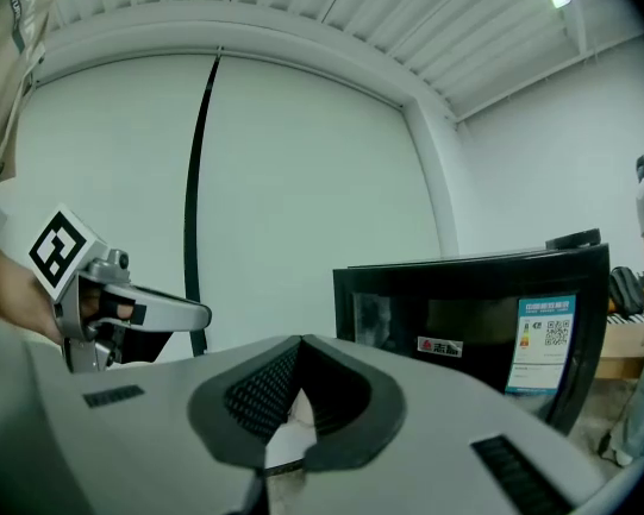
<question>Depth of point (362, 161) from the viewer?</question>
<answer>about 115 cm</answer>
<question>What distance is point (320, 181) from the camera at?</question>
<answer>about 99 cm</answer>
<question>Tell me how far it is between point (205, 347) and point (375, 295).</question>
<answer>about 92 cm</answer>
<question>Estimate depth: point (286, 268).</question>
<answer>about 89 cm</answer>
